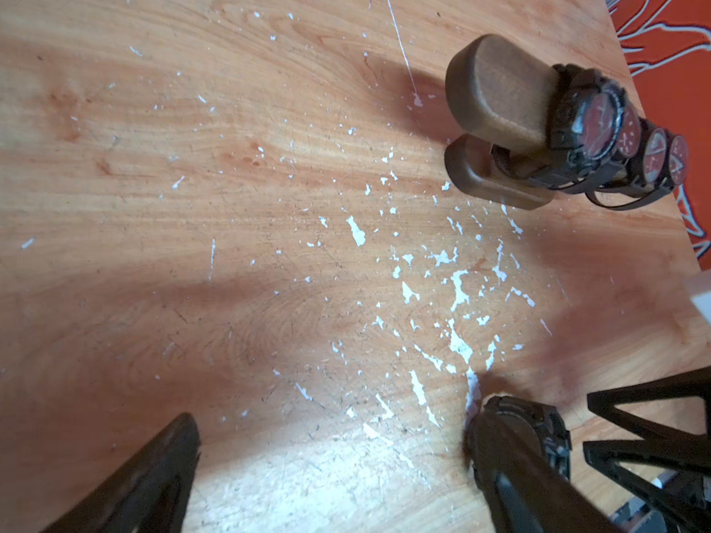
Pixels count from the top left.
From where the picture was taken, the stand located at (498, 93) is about 0.174 metres away.
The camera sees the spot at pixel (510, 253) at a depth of 0.280 metres.
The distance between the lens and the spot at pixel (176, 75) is 0.163 metres.
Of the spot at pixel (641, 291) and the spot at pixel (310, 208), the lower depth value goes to the spot at pixel (310, 208).
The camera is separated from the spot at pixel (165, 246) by 0.143 metres.
